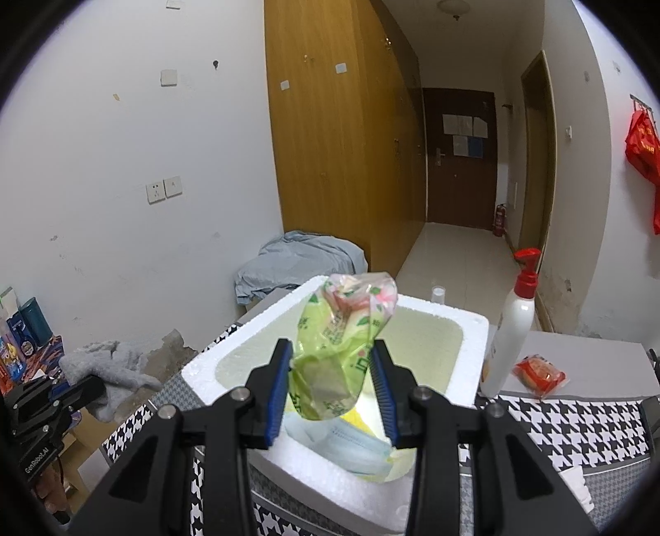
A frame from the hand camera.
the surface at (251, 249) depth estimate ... 139cm
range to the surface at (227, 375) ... 17cm
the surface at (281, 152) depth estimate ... 137cm
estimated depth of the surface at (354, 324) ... 11cm
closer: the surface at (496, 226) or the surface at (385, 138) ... the surface at (385, 138)
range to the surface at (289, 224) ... 160cm
